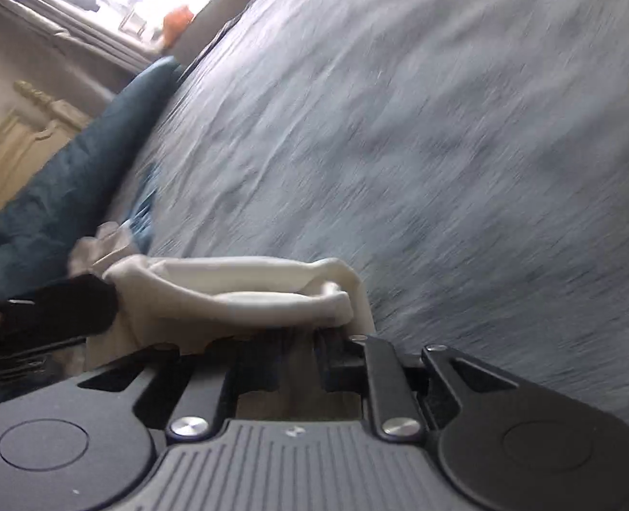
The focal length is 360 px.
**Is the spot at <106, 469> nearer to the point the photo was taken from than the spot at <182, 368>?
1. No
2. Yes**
2. Yes

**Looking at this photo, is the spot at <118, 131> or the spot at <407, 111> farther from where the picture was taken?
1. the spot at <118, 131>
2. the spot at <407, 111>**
1. the spot at <118, 131>

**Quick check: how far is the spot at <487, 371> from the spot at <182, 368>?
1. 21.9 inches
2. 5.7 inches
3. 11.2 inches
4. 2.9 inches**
4. 2.9 inches

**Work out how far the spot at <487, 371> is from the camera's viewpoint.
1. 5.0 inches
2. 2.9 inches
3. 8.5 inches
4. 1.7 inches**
2. 2.9 inches

